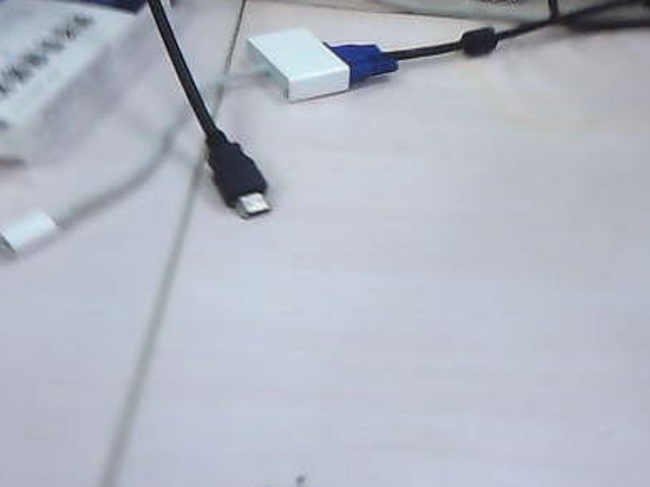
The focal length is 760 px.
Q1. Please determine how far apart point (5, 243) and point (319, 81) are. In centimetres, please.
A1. 18.8

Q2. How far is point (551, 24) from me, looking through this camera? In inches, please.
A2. 20.2

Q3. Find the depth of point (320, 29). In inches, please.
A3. 19.3

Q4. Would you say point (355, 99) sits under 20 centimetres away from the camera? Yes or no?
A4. no

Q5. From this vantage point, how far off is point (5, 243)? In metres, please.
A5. 0.303

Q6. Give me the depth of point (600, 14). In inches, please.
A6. 21.1

